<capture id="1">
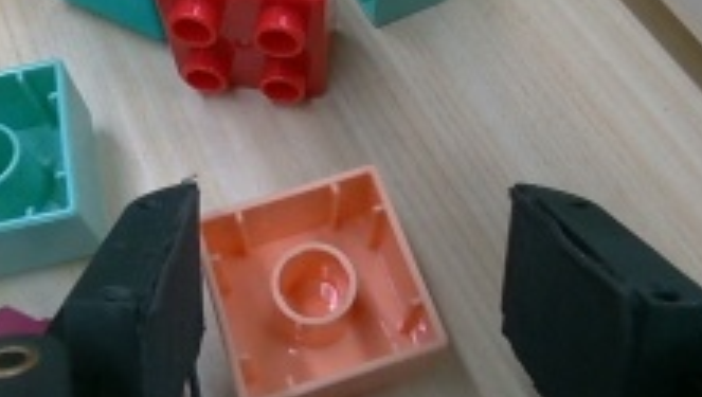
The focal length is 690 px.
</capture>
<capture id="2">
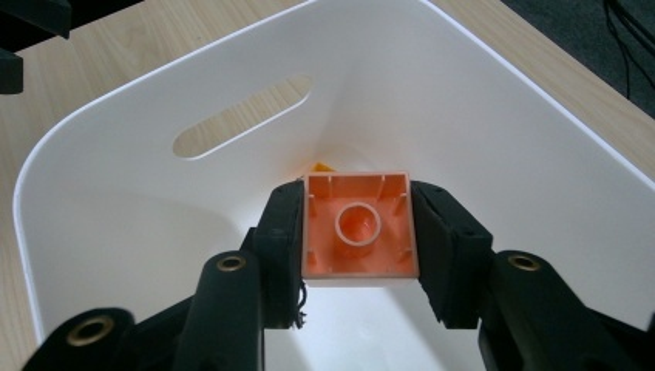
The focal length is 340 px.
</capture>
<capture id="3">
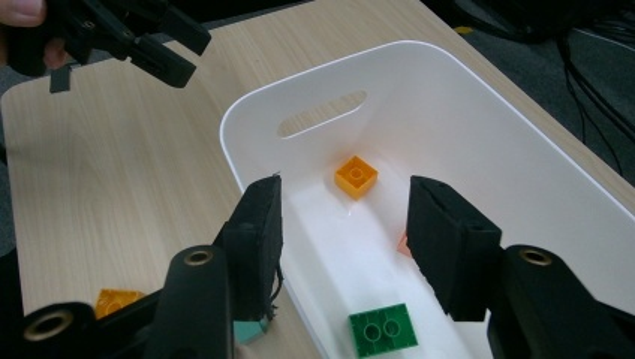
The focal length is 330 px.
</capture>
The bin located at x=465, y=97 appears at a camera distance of 0.241 meters.
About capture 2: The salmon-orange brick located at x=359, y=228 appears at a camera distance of 0.106 meters.
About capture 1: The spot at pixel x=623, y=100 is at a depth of 0.150 meters.
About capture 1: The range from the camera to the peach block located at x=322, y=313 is 0.122 meters.
